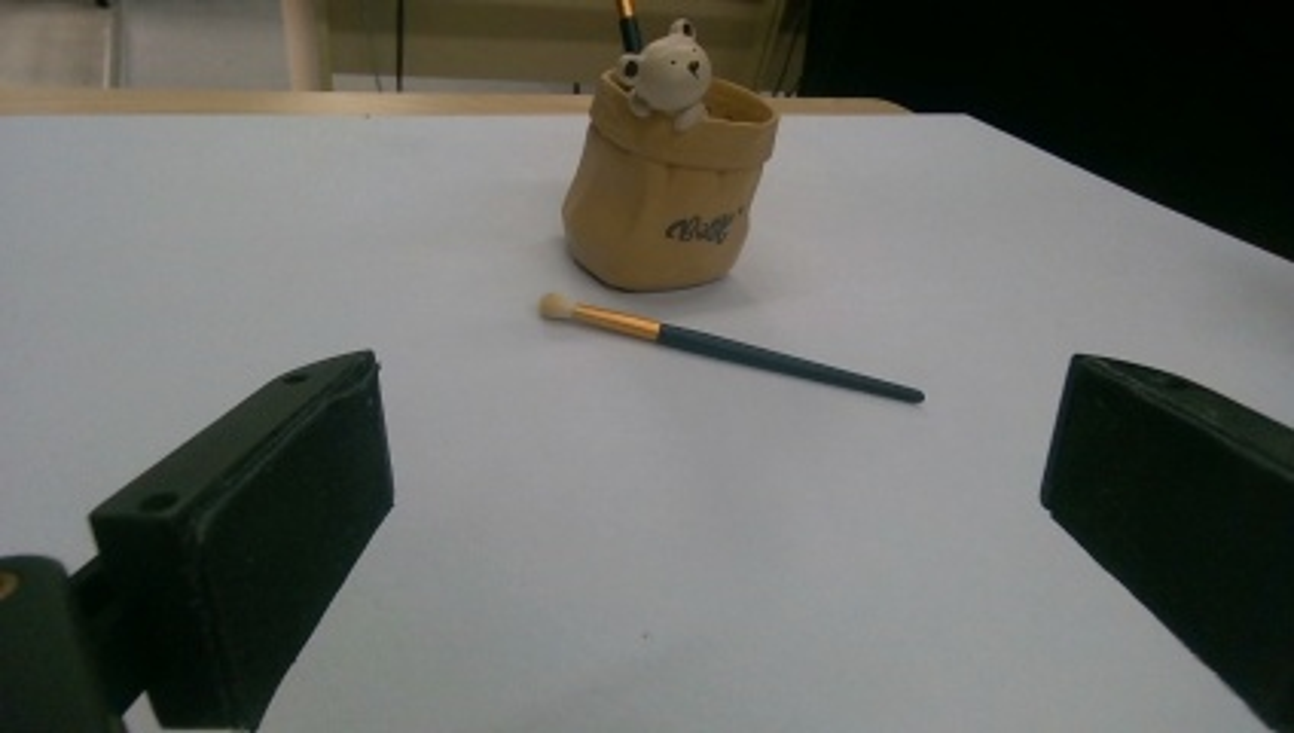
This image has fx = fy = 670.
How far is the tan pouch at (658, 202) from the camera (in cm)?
26.0
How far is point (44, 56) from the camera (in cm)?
204.3
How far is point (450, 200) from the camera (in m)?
0.327
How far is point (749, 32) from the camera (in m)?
1.872
